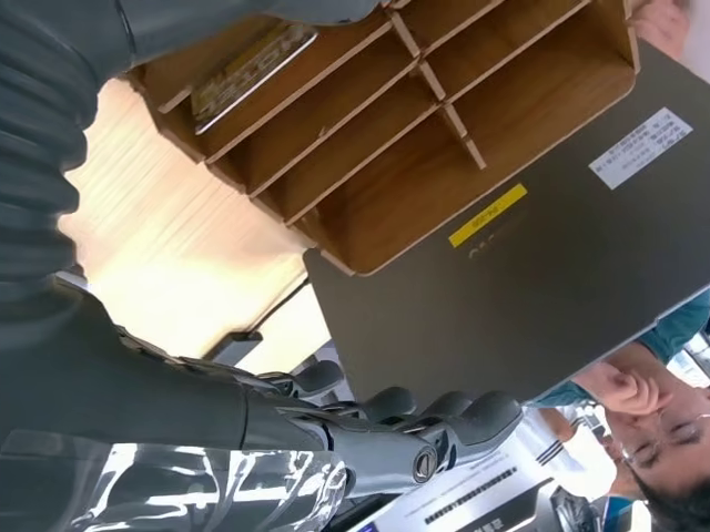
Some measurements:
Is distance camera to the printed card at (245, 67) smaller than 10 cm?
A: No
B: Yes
A
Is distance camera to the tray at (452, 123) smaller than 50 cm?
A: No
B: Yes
B
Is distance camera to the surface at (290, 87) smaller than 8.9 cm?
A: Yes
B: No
B
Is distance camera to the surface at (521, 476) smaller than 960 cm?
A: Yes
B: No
A
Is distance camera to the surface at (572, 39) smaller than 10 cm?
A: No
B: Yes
A
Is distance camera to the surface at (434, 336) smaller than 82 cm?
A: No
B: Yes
B
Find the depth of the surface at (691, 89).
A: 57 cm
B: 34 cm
B
